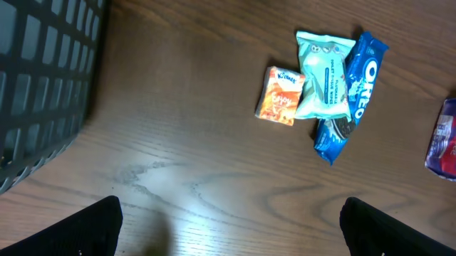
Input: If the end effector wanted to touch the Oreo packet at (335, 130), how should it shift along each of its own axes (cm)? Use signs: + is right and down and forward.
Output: 15.3, 7.7, 22.9
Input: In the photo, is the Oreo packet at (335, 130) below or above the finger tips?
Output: above
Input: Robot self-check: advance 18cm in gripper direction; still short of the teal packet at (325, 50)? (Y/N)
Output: Y
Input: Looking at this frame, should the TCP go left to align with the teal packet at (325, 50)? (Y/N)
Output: N
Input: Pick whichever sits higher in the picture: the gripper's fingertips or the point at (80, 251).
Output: the gripper's fingertips
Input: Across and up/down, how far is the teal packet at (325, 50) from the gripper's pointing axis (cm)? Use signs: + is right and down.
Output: 12.9, -3.1
